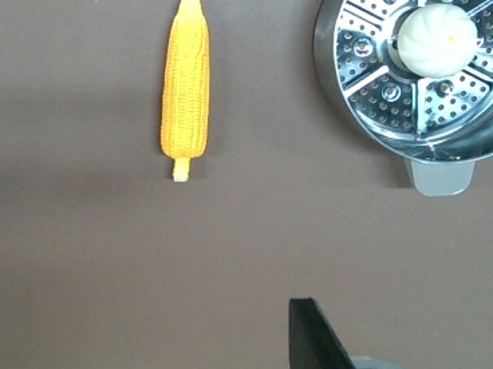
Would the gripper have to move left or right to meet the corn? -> right
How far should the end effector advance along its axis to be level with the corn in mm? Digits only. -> 391
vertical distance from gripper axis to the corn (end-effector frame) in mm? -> 47 up
